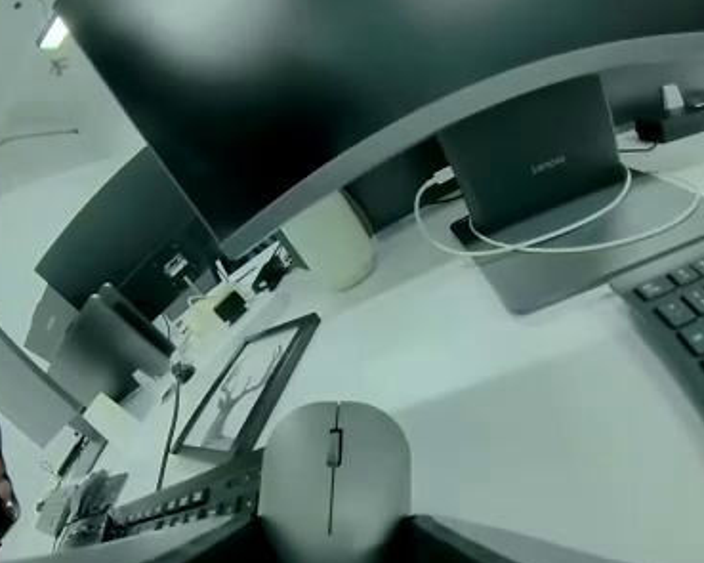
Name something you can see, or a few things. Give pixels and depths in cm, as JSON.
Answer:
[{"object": "mouse", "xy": [334, 531], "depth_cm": 7.3}]

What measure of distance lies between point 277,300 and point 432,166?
11.92 inches

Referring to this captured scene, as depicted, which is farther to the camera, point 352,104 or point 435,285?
point 435,285

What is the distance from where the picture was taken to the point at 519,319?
0.181m

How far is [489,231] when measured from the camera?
0.901 feet

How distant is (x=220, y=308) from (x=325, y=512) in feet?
1.380

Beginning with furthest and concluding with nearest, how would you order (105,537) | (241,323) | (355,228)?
(241,323), (355,228), (105,537)

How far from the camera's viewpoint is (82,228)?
61.1 centimetres

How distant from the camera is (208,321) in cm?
43.6

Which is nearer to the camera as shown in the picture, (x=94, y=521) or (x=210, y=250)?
(x=94, y=521)

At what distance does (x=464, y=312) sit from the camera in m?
0.217

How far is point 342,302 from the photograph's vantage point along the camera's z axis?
1.147 ft

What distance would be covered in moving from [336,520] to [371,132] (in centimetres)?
19.9

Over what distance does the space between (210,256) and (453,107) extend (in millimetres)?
751

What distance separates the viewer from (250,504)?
131 mm

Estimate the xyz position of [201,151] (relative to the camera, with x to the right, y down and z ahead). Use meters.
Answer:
(-0.102, -0.096, 0.191)

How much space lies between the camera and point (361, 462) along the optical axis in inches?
3.50

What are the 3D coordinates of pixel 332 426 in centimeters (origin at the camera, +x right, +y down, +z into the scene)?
(-0.7, 5.3, 9.6)
